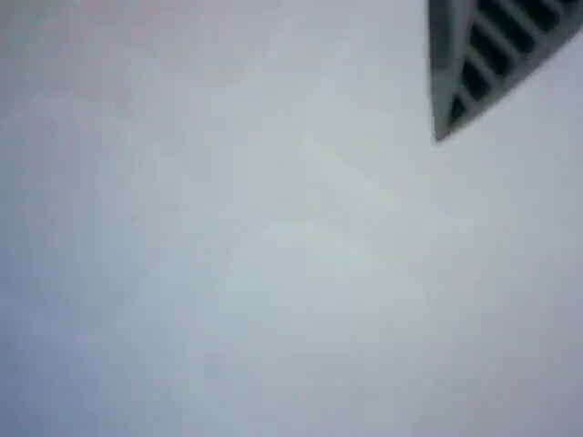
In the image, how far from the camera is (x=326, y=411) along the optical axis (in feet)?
0.758

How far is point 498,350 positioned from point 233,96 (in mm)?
204

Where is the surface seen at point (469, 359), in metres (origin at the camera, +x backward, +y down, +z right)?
(-0.227, 0.077, 0.098)

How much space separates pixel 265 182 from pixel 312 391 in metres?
0.121

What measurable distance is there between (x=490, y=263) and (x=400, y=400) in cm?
9.0

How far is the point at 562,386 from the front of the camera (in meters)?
0.223

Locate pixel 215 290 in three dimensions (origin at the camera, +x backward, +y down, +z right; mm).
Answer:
(-237, 42, -44)

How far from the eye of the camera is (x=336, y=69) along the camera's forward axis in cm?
23.5

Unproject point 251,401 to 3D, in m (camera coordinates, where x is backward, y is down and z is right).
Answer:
(-0.234, 0.103, -0.022)

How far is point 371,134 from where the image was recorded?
23.4 cm

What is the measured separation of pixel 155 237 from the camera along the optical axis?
0.786 ft

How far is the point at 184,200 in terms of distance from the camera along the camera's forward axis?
23.9 cm

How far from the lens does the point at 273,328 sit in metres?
0.234

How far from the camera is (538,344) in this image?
8.84 inches

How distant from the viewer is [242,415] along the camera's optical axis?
0.234 meters

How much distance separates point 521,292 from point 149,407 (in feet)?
0.715

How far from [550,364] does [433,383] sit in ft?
0.210

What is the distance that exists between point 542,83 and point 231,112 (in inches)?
6.86
